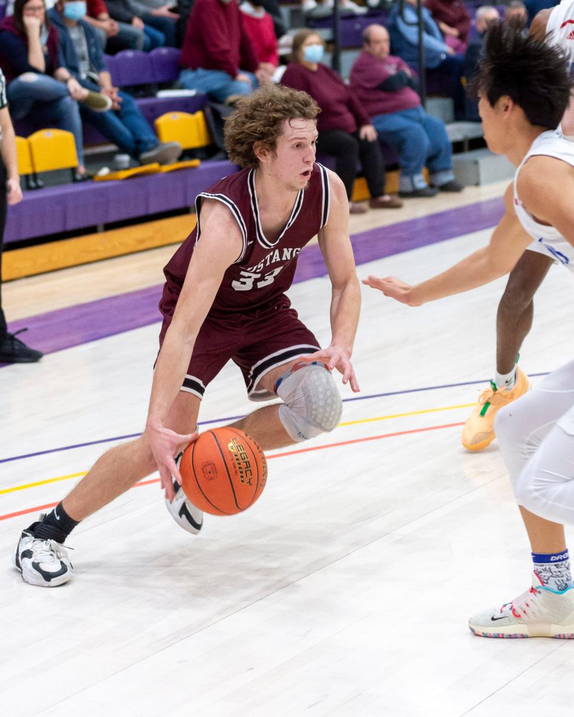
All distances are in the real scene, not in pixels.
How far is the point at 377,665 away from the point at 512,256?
1130 millimetres

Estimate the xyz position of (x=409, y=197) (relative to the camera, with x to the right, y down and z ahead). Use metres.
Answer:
(1.17, -1.53, 18.94)

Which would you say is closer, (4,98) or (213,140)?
(4,98)

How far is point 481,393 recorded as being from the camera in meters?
8.00

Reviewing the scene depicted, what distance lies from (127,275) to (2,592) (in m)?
8.16

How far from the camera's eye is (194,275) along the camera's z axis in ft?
17.8

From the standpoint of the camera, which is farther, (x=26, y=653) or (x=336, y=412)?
(x=336, y=412)

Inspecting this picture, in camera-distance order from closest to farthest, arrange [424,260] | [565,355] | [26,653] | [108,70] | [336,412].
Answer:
[26,653] → [336,412] → [565,355] → [424,260] → [108,70]

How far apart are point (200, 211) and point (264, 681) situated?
1.65 metres

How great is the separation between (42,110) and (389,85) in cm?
429

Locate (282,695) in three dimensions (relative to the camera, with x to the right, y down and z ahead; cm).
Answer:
(-1, 76, 447)

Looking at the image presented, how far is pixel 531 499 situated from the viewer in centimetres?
433

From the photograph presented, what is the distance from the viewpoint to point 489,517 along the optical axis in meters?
6.22

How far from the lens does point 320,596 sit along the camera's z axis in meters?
5.42

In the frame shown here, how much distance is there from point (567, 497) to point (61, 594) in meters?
1.90

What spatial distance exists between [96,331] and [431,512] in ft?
16.8

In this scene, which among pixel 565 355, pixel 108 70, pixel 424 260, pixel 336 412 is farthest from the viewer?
pixel 108 70

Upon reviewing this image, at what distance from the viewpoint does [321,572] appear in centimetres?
571

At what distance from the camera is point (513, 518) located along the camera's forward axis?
20.3 ft

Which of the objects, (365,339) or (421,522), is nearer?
(421,522)

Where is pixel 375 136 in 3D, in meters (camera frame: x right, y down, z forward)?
(0.79, -2.00, 17.90)

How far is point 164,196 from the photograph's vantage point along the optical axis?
15615 mm

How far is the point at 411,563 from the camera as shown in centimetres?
570
